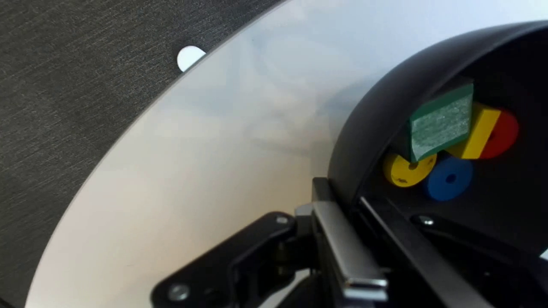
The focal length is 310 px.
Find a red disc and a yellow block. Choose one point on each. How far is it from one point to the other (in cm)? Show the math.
Red disc: pixel (504, 134), depth ≈ 18.0 cm
Yellow block: pixel (476, 133), depth ≈ 16.7 cm
Offset in the image plane ≈ 2.4 cm
Depth offset = 18.0 - 16.7 = 1.3 cm
Distance = √(offset in the image plane² + depth offset²) = √(2.4² + 1.3²) = 2.7 cm
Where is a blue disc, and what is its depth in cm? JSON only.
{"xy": [448, 185], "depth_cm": 19.8}
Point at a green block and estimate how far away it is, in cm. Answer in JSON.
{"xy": [443, 122], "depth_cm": 15.4}
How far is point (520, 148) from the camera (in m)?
0.185
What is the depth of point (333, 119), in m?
0.219
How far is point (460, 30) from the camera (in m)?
0.200
